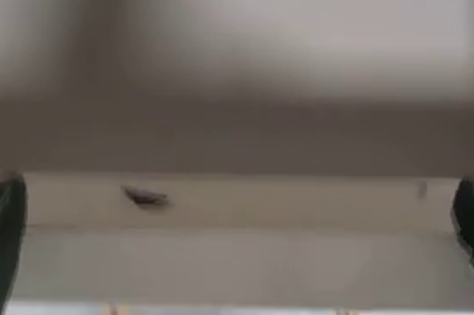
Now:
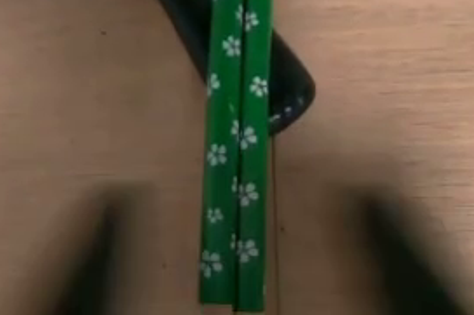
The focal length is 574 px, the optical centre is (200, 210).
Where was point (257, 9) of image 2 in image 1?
out of view
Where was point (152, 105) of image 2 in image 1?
out of view
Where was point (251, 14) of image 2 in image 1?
out of view
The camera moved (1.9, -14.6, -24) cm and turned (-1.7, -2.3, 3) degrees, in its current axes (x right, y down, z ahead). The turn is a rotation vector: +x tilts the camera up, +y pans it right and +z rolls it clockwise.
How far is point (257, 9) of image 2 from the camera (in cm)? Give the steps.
Same point in image 1: out of view, so can't triangulate
Depth by eye ≈ 12.9 cm
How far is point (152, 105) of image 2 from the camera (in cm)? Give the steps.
Same point in image 1: out of view, so can't triangulate
Depth by eye ≈ 16.1 cm
